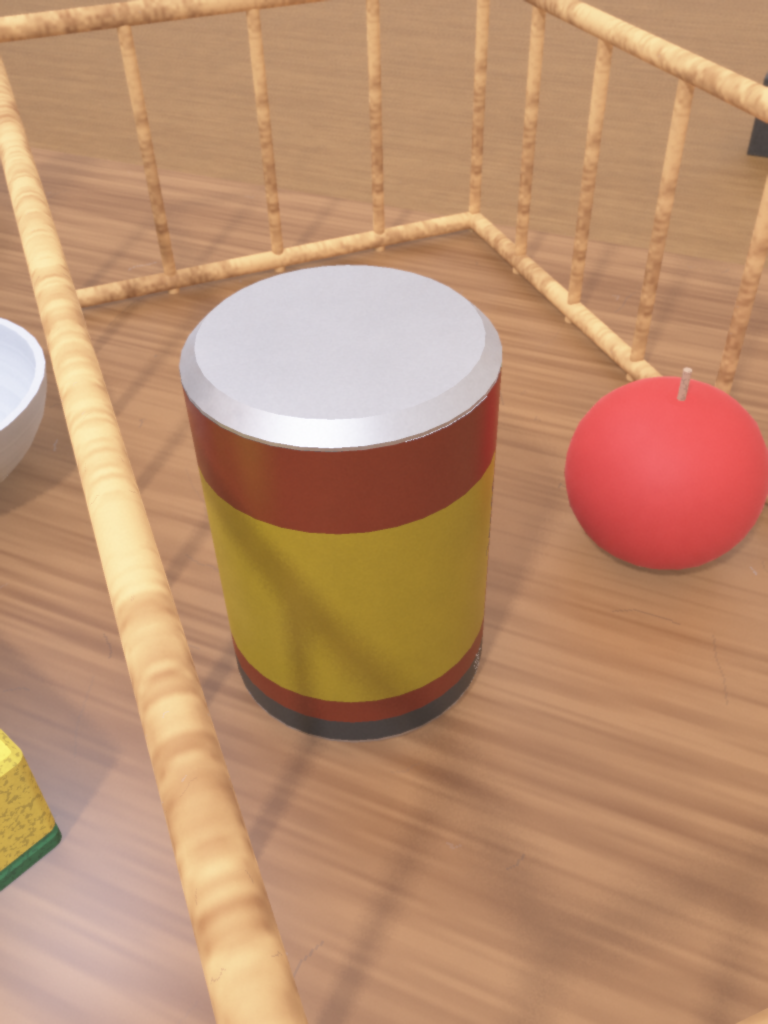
When the can at (349,491) and pixel (741,327) are compared by camera distance, the farther is pixel (741,327).
A straight line from pixel (391,590) to the can at (349,491) would be 3.3 cm long.
Looking at pixel (396,293) and pixel (64,11), what sits nearer the lens is pixel (396,293).
Taking depth into account, pixel (565,139) and pixel (741,327) are 275.9 cm apart.
From where the picture was taken, pixel (565,139) is about 283.5 cm away.
The distance between the lens and pixel (407,632) is 23.3 cm.
